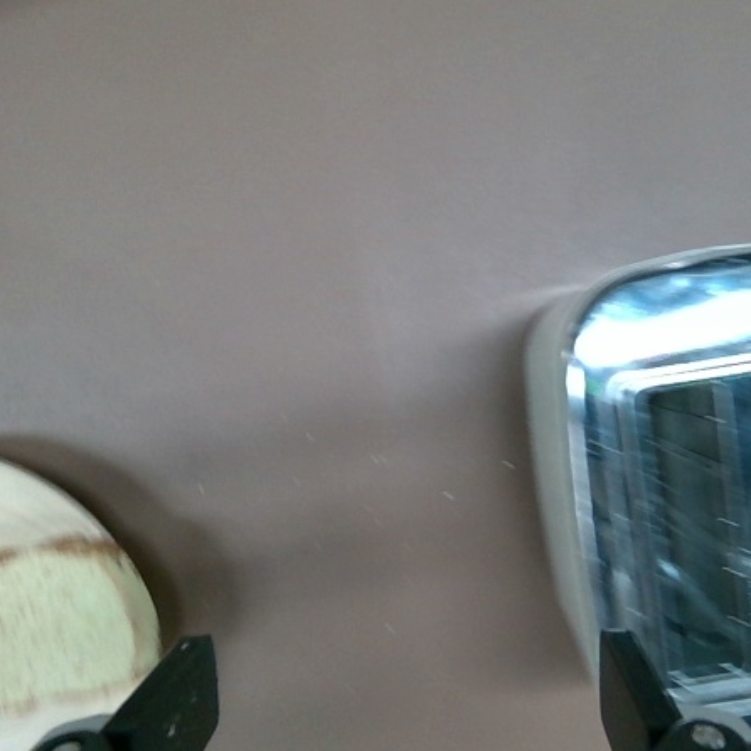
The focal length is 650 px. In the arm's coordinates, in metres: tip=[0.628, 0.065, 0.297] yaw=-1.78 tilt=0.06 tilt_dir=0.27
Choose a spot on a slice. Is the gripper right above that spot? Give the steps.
Slice: at (61, 613)
Spot straight below the gripper: (444, 462)
Offset right in the image ~ -0.274 m
Offset up in the image ~ -0.105 m
Image right, in the arm's axes = (cos(yaw), sin(yaw)) = (cos(-1.78), sin(-1.78)) = (-0.208, -0.978)
Image up, in the arm's axes = (-sin(yaw), cos(yaw)) = (0.978, -0.208)
Move = offset right * image right + offset up * image up = -0.274 * (-0.208, -0.978) + (-0.105) * (0.978, -0.208) = (-0.046, 0.290) m
New position = tip + move = (0.628, 0.065) + (-0.046, 0.290) = (0.582, 0.355) m
Distance to move = sqrt((-0.046)**2 + 0.290**2) = 0.294 m
Lined up (within 0.02 m)? 0.294 >= 0.02, so no
